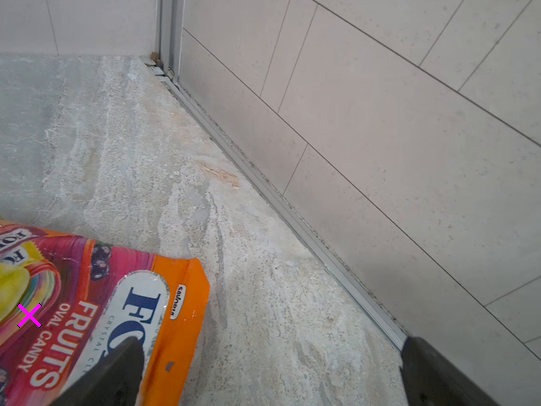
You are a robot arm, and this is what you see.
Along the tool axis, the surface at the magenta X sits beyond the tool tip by 0.045 m.
